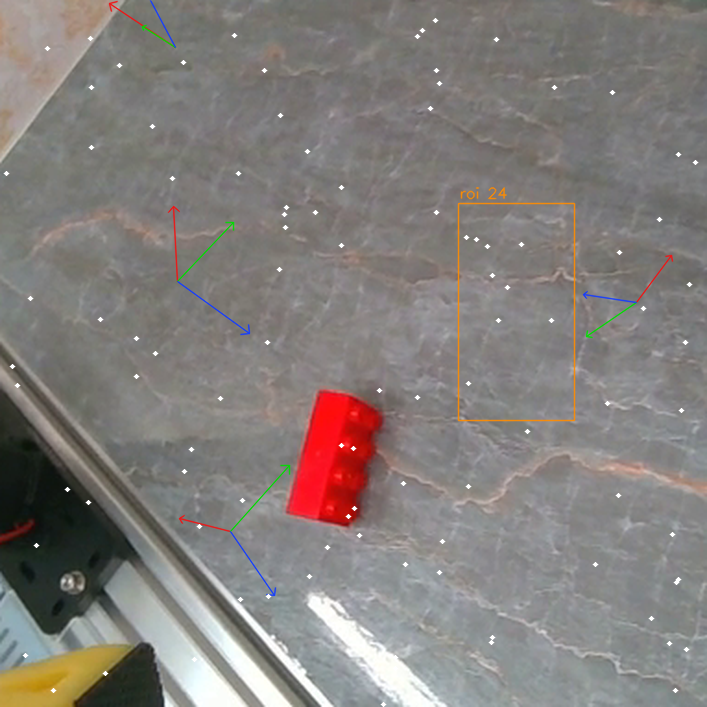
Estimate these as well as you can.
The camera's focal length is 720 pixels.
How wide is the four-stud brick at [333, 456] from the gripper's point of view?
0.036m

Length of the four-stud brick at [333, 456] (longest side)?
0.063m

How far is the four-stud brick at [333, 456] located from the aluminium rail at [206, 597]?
0.118m

